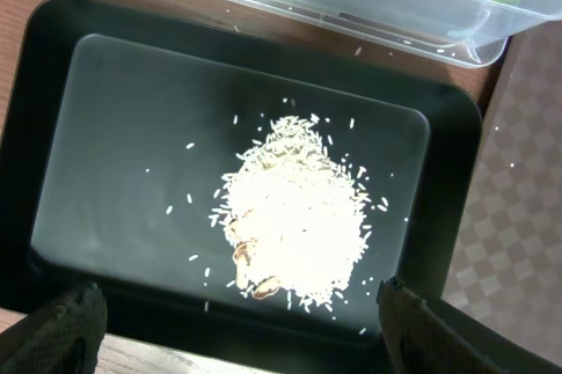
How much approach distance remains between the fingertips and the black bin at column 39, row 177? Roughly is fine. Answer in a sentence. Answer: The remaining forward travel before the fingers are even with the black bin is 15 centimetres.
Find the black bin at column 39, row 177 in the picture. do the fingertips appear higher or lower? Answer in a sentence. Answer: In the picture, the fingertips appear lower than the black bin at column 39, row 177.
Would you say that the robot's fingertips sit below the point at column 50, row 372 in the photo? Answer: No.
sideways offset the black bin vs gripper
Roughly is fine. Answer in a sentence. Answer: To line the gripper up with the black bin, it needs to move 13 centimetres to the left.
